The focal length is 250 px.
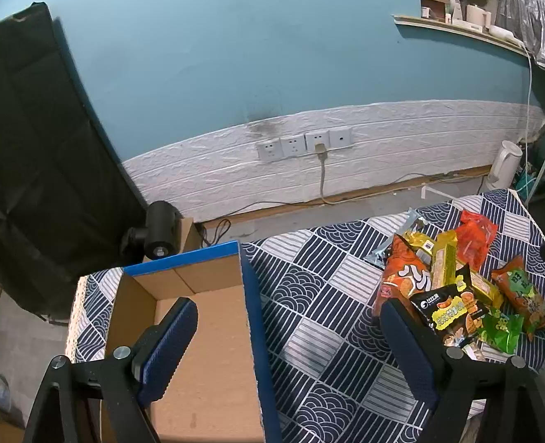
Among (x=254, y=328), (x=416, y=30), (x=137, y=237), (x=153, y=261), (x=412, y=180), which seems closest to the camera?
(x=254, y=328)

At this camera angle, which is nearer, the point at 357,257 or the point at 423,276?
the point at 423,276

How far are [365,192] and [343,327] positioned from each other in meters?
0.79

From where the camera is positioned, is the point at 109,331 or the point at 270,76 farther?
the point at 270,76

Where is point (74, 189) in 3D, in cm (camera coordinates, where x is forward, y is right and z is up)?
(56.3, -57.2, 9.7)

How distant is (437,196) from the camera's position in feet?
3.15

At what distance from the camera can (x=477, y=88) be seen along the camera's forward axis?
26.16 inches

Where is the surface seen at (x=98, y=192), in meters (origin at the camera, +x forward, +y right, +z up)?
(0.671, -0.560, 0.099)

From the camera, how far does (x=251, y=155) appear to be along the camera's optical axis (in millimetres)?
873

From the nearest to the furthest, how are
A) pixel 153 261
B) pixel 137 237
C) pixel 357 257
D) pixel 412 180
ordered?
pixel 153 261 → pixel 357 257 → pixel 137 237 → pixel 412 180

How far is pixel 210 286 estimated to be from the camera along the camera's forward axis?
1.433 ft

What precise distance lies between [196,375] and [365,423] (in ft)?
0.87

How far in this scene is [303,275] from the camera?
413 millimetres

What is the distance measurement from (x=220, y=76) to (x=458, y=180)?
1.14 metres

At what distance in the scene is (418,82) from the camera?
0.69m

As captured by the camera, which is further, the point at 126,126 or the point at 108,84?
the point at 126,126

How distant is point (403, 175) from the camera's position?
98.6 centimetres

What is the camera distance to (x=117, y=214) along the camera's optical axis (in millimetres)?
764

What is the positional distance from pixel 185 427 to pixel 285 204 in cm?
88.9

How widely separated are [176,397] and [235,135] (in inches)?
29.74

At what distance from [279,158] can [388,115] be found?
429 millimetres

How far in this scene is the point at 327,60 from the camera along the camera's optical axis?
64.2 cm

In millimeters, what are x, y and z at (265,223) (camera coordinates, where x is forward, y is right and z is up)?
(1048, -31, -8)
